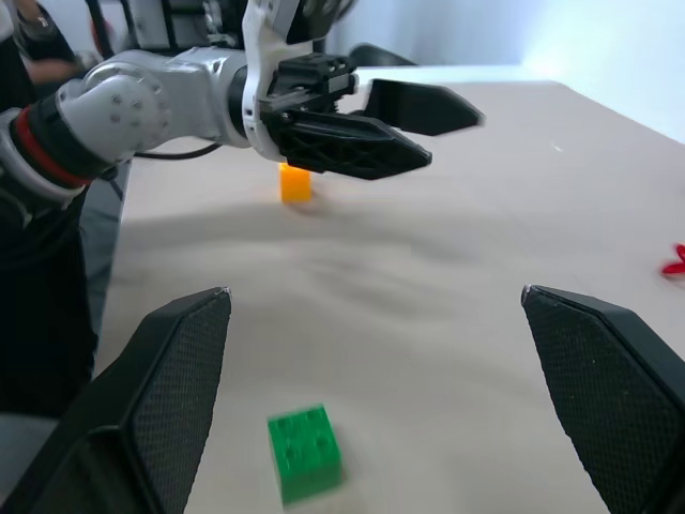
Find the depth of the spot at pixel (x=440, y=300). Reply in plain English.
In camera coordinates, the spot at pixel (x=440, y=300) has a depth of 32.9 cm.
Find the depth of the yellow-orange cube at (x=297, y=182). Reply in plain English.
In camera coordinates, the yellow-orange cube at (x=297, y=182) has a depth of 42.2 cm.
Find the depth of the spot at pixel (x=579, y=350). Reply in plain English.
In camera coordinates, the spot at pixel (x=579, y=350) has a depth of 7.9 cm.
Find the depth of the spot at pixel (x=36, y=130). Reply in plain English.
In camera coordinates, the spot at pixel (x=36, y=130) has a depth of 26.3 cm.
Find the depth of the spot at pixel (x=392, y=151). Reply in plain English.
In camera coordinates, the spot at pixel (x=392, y=151) has a depth of 21.5 cm.
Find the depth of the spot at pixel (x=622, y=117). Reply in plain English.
In camera coordinates, the spot at pixel (x=622, y=117) has a depth of 72.2 cm.
